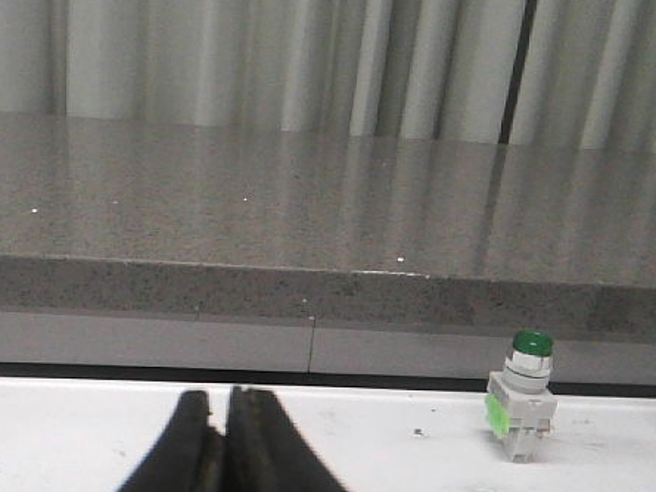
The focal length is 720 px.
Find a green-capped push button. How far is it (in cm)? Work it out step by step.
Pixel: (522, 414)
Opposite edges: (521, 332), (521, 461)
Size in the image = 461 - 332 = 129 px
Actual size: about 8.5 cm
Depth = focal length * actual size / size in the image = 720 * 8.5 / 129 = 47.4 cm
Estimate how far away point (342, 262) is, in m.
0.533
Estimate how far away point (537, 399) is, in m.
0.455
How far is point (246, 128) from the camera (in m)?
1.107
